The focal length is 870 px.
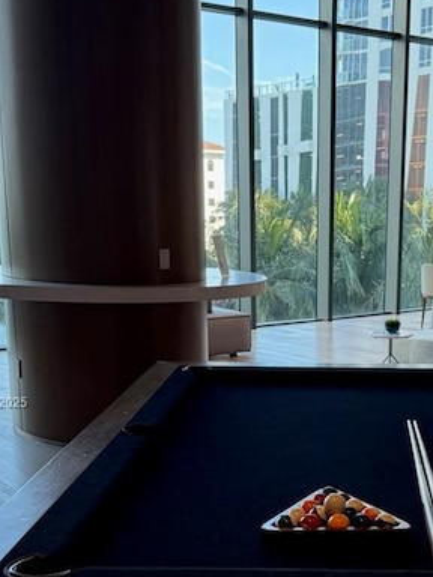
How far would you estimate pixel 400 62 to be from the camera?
11.3 m

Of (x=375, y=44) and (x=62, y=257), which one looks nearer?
(x=62, y=257)

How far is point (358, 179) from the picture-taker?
11002 millimetres

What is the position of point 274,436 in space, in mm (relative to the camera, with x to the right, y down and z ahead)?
(166, 427, 2494)

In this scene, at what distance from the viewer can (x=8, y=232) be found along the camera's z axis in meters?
5.41

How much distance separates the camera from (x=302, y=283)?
10682mm

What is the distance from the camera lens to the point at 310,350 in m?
8.63

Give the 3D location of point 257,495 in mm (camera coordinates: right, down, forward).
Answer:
(93, 472, 1963)

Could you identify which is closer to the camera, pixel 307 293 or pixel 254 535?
pixel 254 535

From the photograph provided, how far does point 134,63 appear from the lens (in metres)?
5.01

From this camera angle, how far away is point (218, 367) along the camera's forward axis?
3.33 metres

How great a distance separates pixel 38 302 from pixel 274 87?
230 inches

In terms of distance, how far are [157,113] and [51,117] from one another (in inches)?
22.4

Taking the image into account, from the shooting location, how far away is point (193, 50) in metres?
5.28

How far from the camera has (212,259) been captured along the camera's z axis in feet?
32.8

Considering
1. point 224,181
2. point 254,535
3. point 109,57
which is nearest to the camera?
point 254,535

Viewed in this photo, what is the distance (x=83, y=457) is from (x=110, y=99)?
3.19 m

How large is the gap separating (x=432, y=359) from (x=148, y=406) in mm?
4821

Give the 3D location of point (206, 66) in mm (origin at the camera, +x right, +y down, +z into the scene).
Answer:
(-79, -2353, 9851)

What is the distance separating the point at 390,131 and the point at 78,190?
7041 mm

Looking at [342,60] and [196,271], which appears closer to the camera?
[196,271]

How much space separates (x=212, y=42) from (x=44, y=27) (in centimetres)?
510

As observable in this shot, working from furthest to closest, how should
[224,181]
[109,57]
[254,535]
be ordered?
[224,181]
[109,57]
[254,535]
